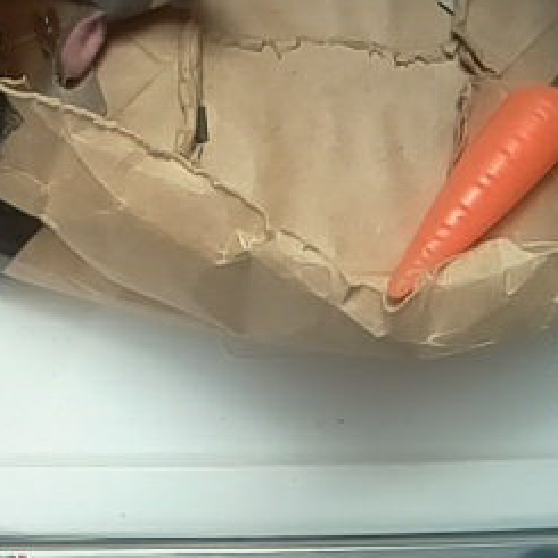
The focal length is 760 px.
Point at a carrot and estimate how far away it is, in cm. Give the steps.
Pixel: (527, 137)
Endpoints: (475, 137), (528, 190)
Apparent span = sqrt((528 - 475)**2 + (190 - 137)**2) = 75 px
Actual span ~ 2.7 cm
Depth = focal length * actual span / apparent span = 760 * 2.7 / 75 = 27.4 cm
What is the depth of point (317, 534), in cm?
27.8
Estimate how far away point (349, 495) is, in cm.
27.8
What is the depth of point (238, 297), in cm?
17.6
